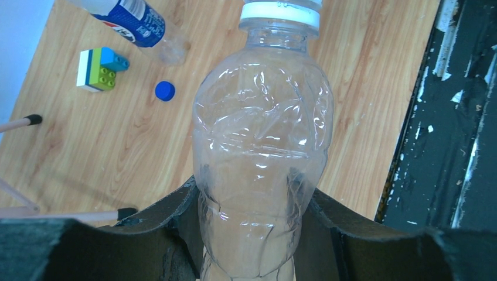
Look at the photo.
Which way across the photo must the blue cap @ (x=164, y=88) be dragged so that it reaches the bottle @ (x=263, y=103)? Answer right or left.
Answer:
right
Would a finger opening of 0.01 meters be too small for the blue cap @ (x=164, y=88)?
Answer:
yes
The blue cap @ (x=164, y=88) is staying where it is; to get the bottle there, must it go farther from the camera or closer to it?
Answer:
farther
